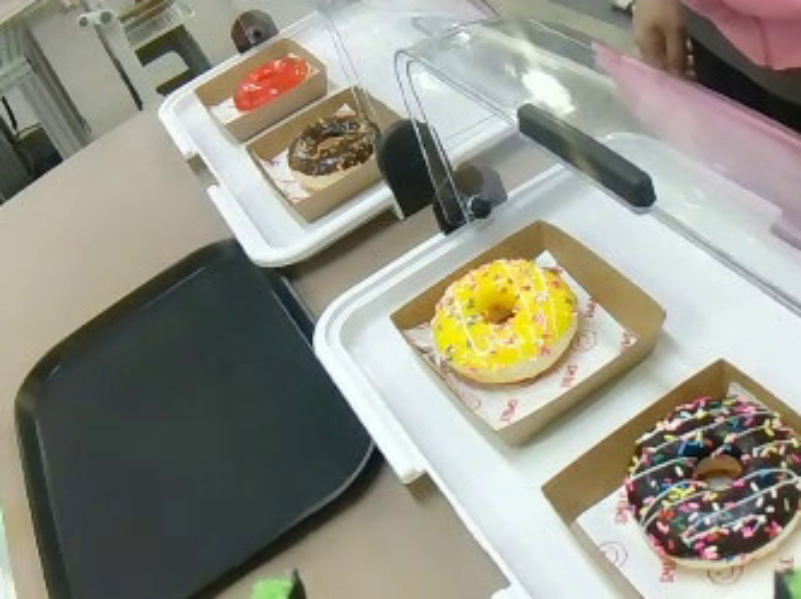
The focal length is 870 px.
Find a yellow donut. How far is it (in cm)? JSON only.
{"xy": [508, 316], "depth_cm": 56.4}
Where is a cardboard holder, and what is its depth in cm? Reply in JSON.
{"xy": [641, 316], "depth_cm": 53.7}
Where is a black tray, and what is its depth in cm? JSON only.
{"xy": [186, 431], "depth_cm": 61.1}
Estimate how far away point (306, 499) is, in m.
0.535
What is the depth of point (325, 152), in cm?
76.6
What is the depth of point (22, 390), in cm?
68.7
